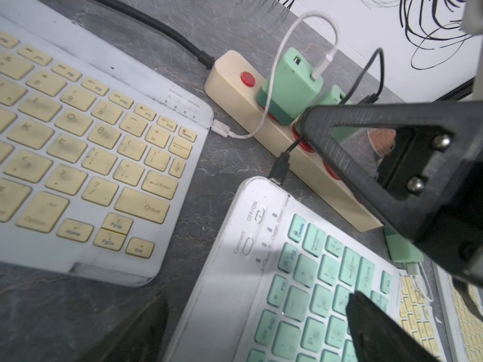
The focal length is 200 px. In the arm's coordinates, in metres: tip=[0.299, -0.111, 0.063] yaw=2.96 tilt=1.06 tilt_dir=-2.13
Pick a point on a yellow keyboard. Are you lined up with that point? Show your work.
Yellow keyboard: at (84, 156)
Going straight down, the gripper lands at: (256, 297)
Error right in the picture ≈ -0.093 m
Error up in the picture ≈ 0.072 m
Picture right, in the arm's axes = (cos(yaw), sin(yaw)) = (cos(2.96), sin(2.96)) = (-0.984, 0.181)
Picture up, in the arm's axes = (-sin(yaw), cos(yaw)) = (-0.181, -0.984)
Move = error right × picture right + error up × picture up = -0.093 × (-0.984, 0.181) + 0.072 × (-0.181, -0.984) = (0.078, -0.088) m
Target = tip + move = (0.299, -0.111) + (0.078, -0.088) = (0.377, -0.199) m
Distance to move = √(0.078² + (-0.088)²) = 0.118 m
Lined up (within 0.02 m)? 0.118 ≥ 0.02, so no
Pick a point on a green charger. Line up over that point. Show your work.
Green charger: at (295, 89)
Going straight down, the gripper lands at: (256, 297)
Error right in the picture ≈ 0.029 m
Error up in the picture ≈ 0.141 m
Picture right, in the arm's axes = (cos(yaw), sin(yaw)) = (cos(2.96), sin(2.96)) = (-0.984, 0.181)
Picture up, in the arm's axes = (-sin(yaw), cos(yaw)) = (-0.181, -0.984)
Move = error right × picture right + error up × picture up = 0.029 × (-0.984, 0.181) + 0.141 × (-0.181, -0.984) = (-0.054, -0.133) m
Target = tip + move = (0.299, -0.111) + (-0.054, -0.133) = (0.245, -0.244) m
Distance to move = √((-0.054)² + (-0.133)²) = 0.144 m
Lined up before the move (within 0.02 m)? 0.144 ≥ 0.02, so no
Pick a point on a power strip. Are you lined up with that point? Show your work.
Power strip: at (233, 83)
Going straight down, the gripper lands at: (256, 297)
Error right in the picture ≈ -0.009 m
Error up in the picture ≈ 0.162 m
Picture right, in the arm's axes = (cos(yaw), sin(yaw)) = (cos(2.96), sin(2.96)) = (-0.984, 0.181)
Picture up, in the arm's axes = (-sin(yaw), cos(yaw)) = (-0.181, -0.984)
Move = error right × picture right + error up × picture up = -0.009 × (-0.984, 0.181) + 0.162 × (-0.181, -0.984) = (-0.020, -0.161) m
Target = tip + move = (0.299, -0.111) + (-0.020, -0.161) = (0.279, -0.272) m
Distance to move = √((-0.020)² + (-0.161)²) = 0.162 m
Lined up (within 0.02 m)? 0.162 ≥ 0.02, so no
